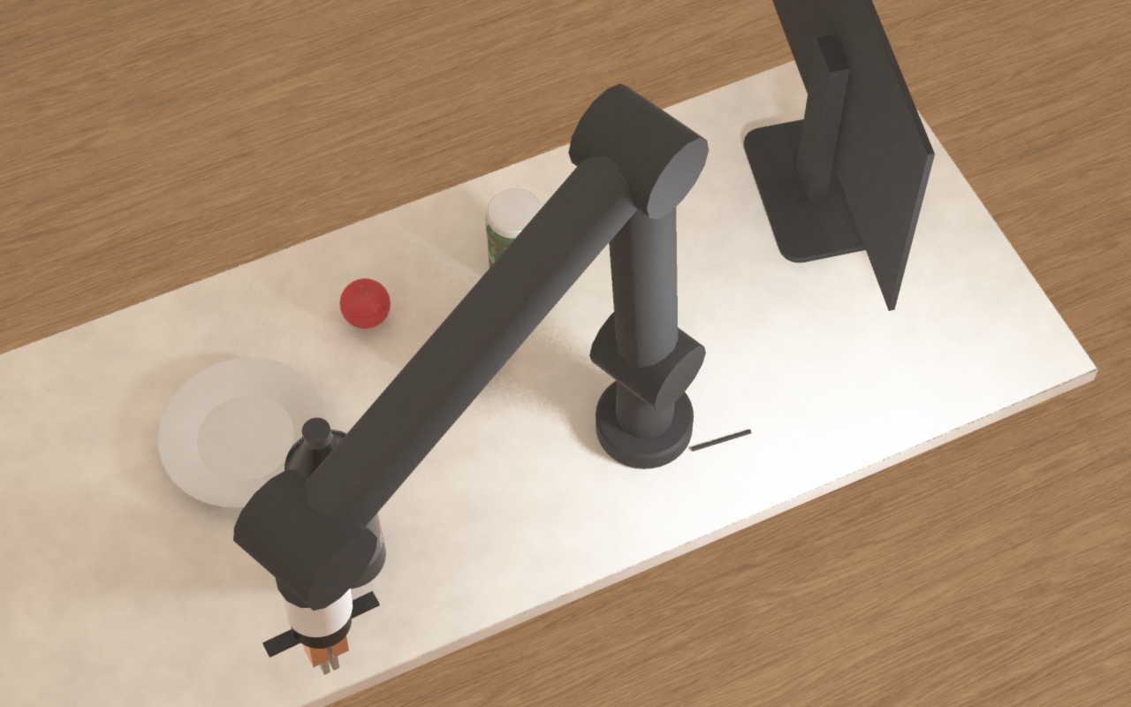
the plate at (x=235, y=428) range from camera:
2.33 m.
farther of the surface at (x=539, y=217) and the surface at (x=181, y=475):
The surface at (x=181, y=475).
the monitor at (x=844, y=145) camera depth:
2.35 m.
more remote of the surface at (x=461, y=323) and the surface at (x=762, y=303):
The surface at (x=762, y=303).
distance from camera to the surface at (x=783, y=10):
2.51 m.
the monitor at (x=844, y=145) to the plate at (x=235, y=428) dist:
0.83 m.
